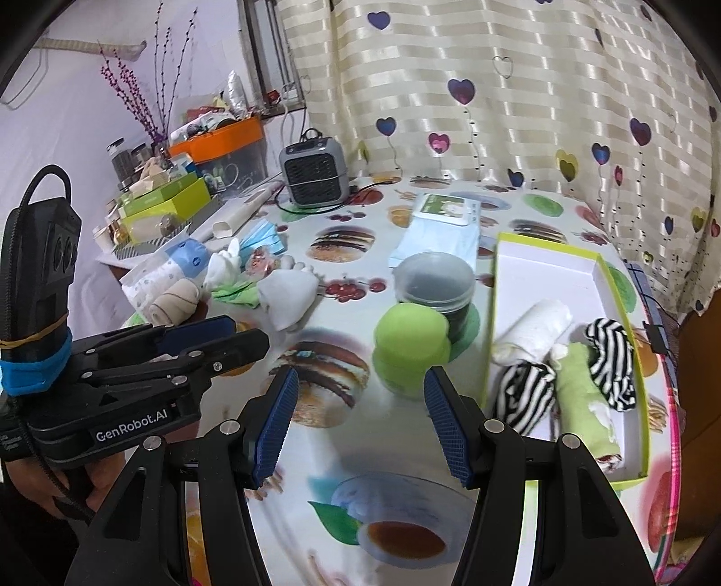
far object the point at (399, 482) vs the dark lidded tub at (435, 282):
dark lidded tub at (435, 282)
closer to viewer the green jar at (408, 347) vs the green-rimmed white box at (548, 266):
green jar
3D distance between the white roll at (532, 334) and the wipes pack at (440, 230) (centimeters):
14
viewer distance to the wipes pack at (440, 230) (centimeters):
27
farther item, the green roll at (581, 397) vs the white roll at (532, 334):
white roll
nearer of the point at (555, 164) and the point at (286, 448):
point at (286, 448)
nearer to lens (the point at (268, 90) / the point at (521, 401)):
point at (521, 401)
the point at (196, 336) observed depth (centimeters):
16
